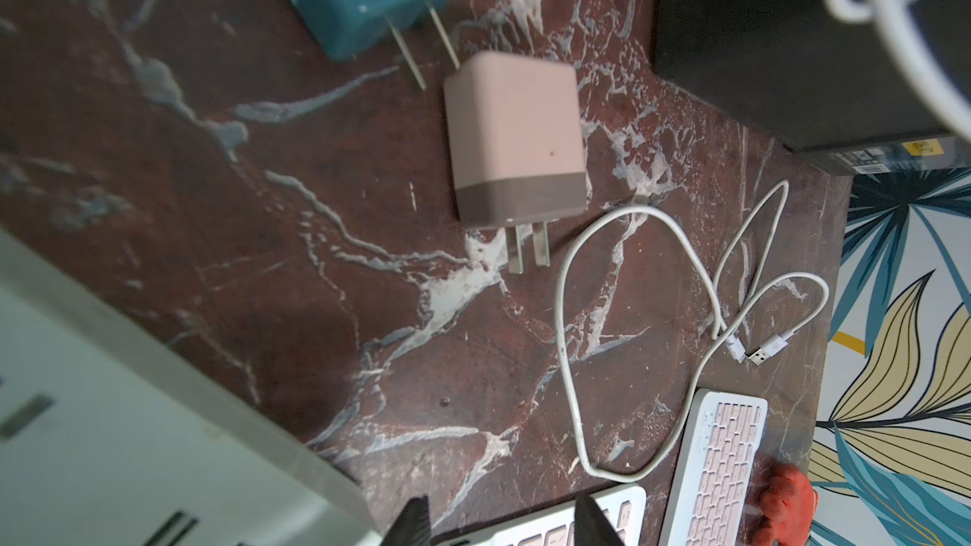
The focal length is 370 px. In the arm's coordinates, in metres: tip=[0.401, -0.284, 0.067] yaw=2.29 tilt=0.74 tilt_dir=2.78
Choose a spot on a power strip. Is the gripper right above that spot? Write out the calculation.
Power strip: pixel (119, 431)
Spot straight below the gripper: (420, 441)
Gap right in the image ≈ -0.068 m
Gap up in the image ≈ 0.033 m
Image right, in the arm's axes = (cos(yaw), sin(yaw)) = (cos(2.29), sin(2.29)) = (-0.659, 0.752)
Image up, in the arm's axes = (-sin(yaw), cos(yaw)) = (-0.752, -0.659)
Move = gap right · image right + gap up · image up = -0.068 · (-0.659, 0.752) + 0.033 · (-0.752, -0.659) = (0.020, -0.073) m
Goal = tip + move = (0.401, -0.284) + (0.020, -0.073) = (0.421, -0.357) m
Distance to move = √(0.020² + (-0.073)²) = 0.076 m
Lined up (within 0.02 m)? 0.076 ≥ 0.02, so no
